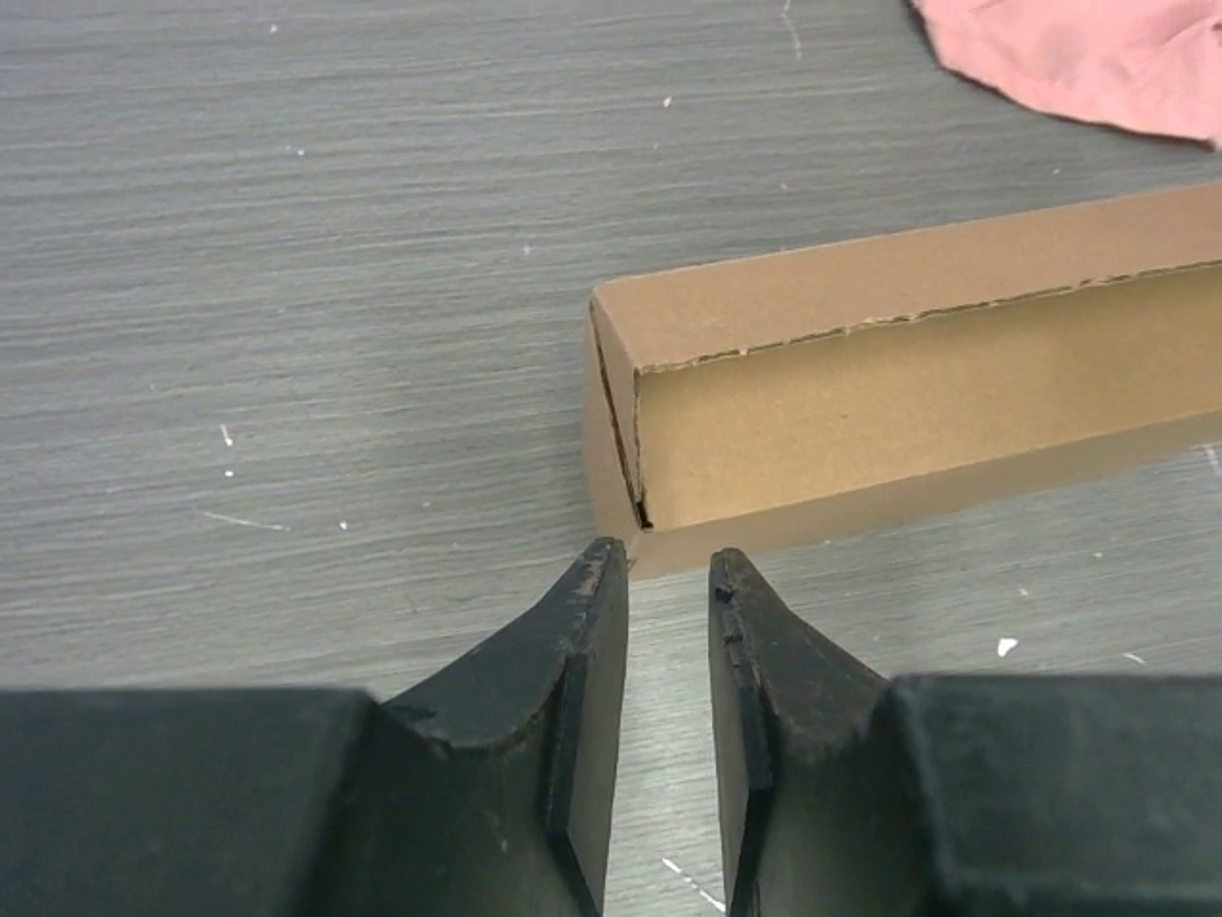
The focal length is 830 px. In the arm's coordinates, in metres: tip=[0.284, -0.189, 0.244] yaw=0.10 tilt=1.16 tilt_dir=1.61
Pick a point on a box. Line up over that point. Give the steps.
Box: pixel (848, 386)
Where the gripper would land: (597, 647)
Error right in the picture ≈ 0.049 m
Error up in the picture ≈ 0.048 m
Picture right, in the arm's axes = (cos(yaw), sin(yaw)) = (cos(0.10), sin(0.10)) = (0.995, 0.100)
Picture up, in the arm's axes = (-sin(yaw), cos(yaw)) = (-0.100, 0.995)
Move = error right × picture right + error up × picture up = 0.049 × (0.995, 0.100) + 0.048 × (-0.100, 0.995) = (0.044, 0.053) m
New position = tip + move = (0.284, -0.189) + (0.044, 0.053) = (0.328, -0.136) m
Length of the move = √(0.044² + 0.053²) = 0.069 m
Lined up to begin with (within 0.02 m)? 0.069 ≥ 0.02, so no
